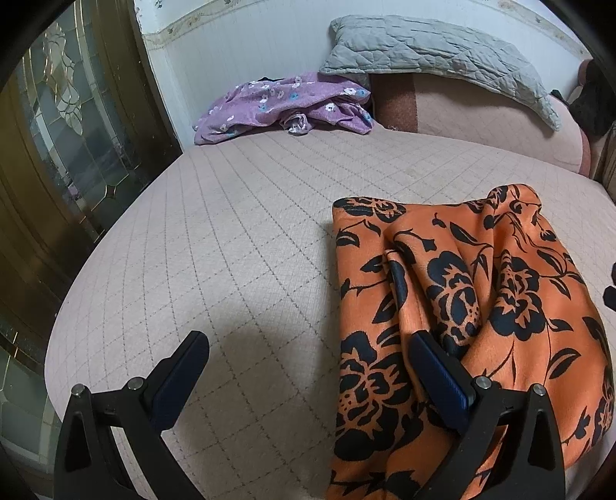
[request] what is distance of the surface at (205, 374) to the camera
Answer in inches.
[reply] 6.0 in.
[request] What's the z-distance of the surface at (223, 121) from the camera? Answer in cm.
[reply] 46.1 cm.
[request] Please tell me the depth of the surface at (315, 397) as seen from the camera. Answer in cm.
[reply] 13.4 cm.
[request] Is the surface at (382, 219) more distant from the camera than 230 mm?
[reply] No.
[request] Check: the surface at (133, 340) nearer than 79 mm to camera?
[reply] No.
